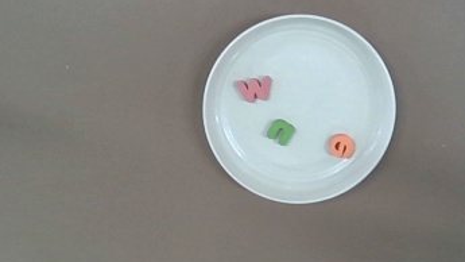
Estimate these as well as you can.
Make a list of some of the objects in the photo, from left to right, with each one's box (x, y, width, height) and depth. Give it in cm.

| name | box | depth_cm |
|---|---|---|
| white plate | [202, 15, 194, 189] | 54.7 |
| pink letter | [235, 76, 37, 27] | 54.9 |
| orange letter | [329, 134, 27, 24] | 55.8 |

